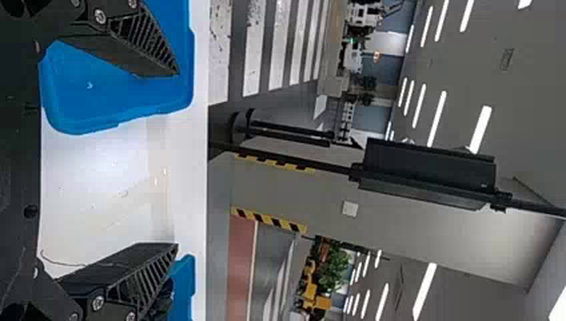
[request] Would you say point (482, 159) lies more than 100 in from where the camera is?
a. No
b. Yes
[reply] a
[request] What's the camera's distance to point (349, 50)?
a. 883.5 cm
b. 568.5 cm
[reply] a
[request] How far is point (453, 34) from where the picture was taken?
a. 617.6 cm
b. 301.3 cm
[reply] a
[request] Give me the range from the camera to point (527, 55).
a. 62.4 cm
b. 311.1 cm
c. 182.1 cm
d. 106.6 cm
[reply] b
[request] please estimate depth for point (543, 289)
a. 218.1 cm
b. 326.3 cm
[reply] a
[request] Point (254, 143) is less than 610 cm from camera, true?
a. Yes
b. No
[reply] a
